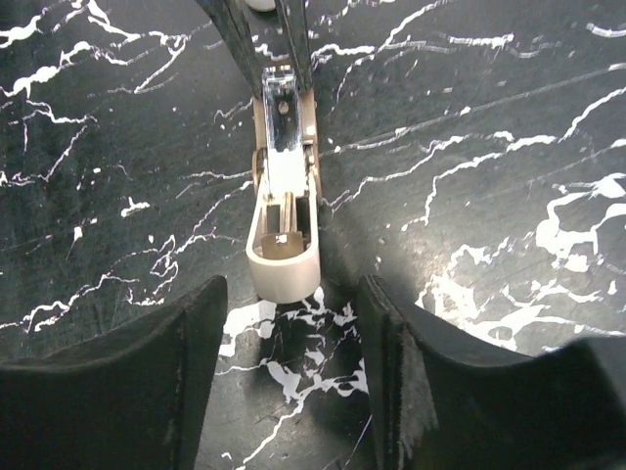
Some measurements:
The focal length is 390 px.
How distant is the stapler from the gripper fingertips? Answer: Approximately 2.9 cm.
